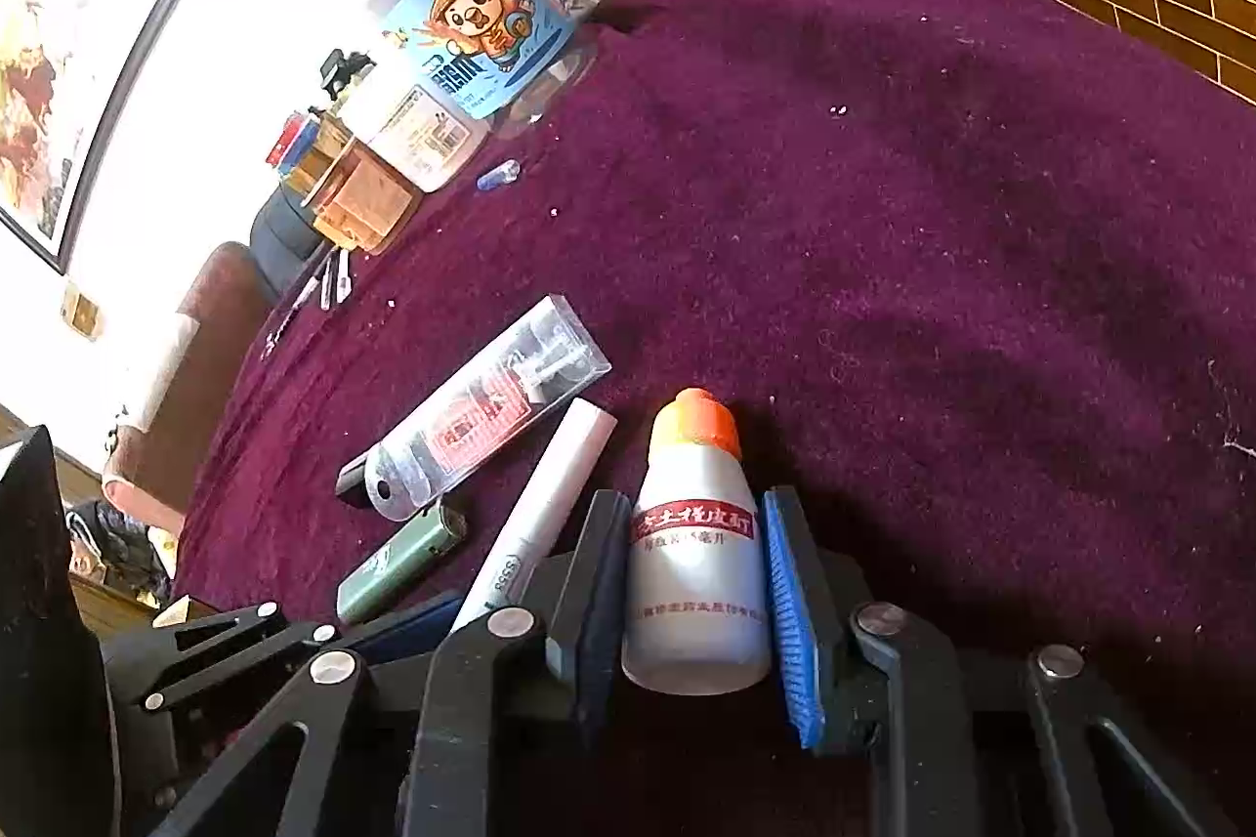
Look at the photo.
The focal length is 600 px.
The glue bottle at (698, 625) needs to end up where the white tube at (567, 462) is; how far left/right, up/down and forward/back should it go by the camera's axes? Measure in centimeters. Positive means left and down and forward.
3.4, -1.5, 6.6
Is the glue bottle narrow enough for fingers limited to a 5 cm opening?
yep
